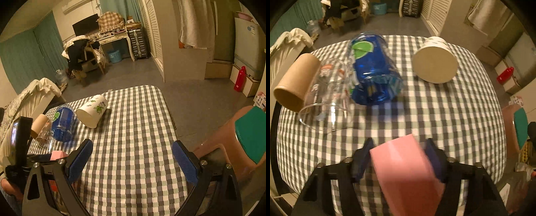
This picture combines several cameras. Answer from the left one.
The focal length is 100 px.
| 3D distance between the table at pixel (x=133, y=133) and the blue cup at pixel (x=64, y=123) | 0.195 m |
| 3D distance between the surface at (x=59, y=155) and the surface at (x=108, y=127) | 0.152 m |
| 3D distance between the surface at (x=177, y=97) and the surface at (x=152, y=49) | 1.357 m |
| 3D distance between the surface at (x=63, y=70) and the surface at (x=60, y=43) | 1.003 m |
